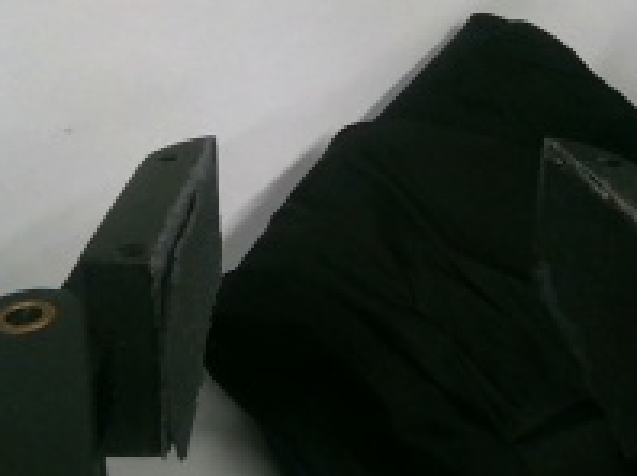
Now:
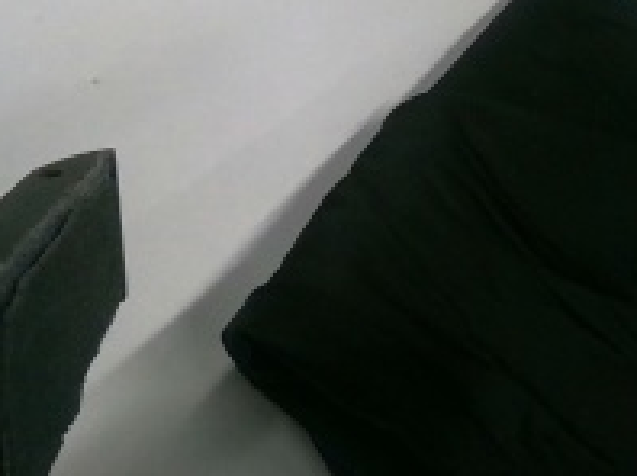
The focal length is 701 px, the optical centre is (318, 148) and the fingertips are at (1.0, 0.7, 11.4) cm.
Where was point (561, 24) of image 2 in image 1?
[485, 64]
